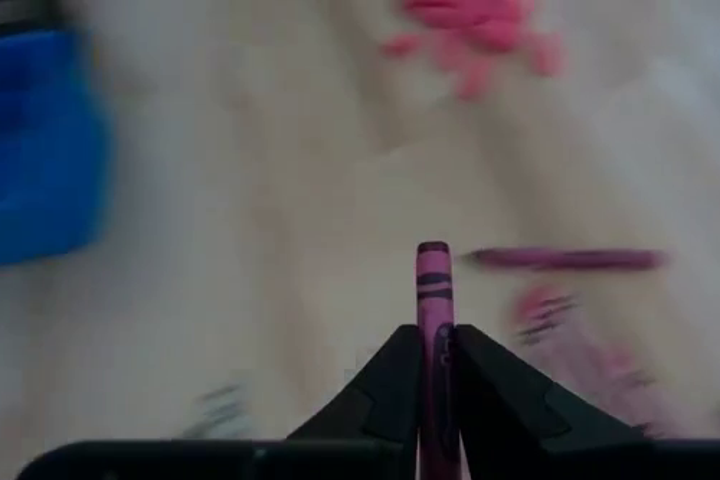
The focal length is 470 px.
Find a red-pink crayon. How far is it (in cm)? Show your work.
Position in the image: (523, 257)
Endpoints: (470, 257), (665, 260)
Span in pixels = √((665 - 470)² + (260 - 257)²) = 195 px
Actual span ≈ 9.4 cm
Depth = focal length × actual span / span in pixels = 470 × 9.4 / 195 = 22.7 cm
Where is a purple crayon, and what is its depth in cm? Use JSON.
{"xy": [439, 437], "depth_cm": 8.7}
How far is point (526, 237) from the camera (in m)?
0.235
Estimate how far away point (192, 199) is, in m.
0.262
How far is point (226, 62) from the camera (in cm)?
31.0
